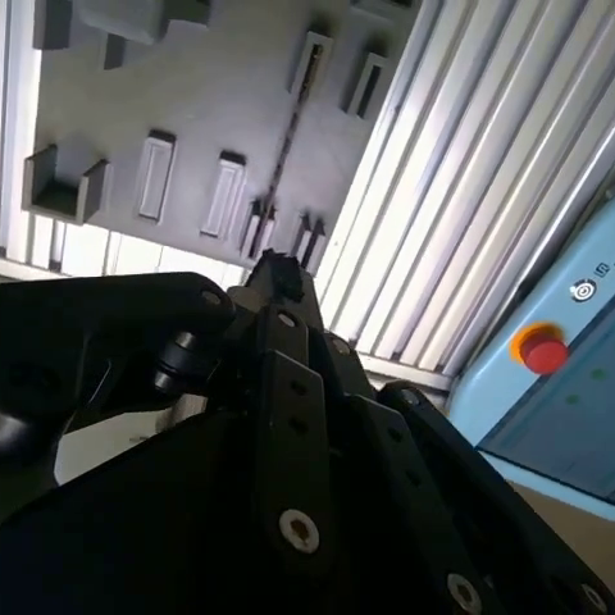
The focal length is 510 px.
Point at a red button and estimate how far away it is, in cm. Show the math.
Location: (542, 351)
Edge pixels: (528, 338), (559, 368)
Size in the image = sqrt((559 - 528)^2 + (368 - 338)^2) = 43 px
True size ≈ 3.0 cm
Distance from the camera = focal length * true size / size in the image = 510 * 3.0 / 43 = 35.6 cm
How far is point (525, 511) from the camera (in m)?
0.091
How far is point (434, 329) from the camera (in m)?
0.406
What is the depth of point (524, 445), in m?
0.423
